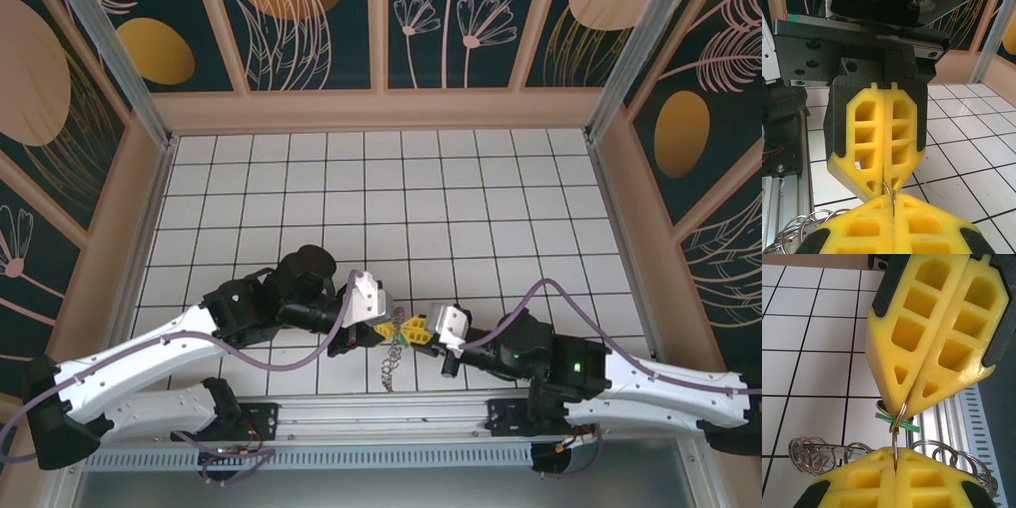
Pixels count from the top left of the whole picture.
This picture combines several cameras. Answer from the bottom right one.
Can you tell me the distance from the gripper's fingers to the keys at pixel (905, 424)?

1.7 centimetres.

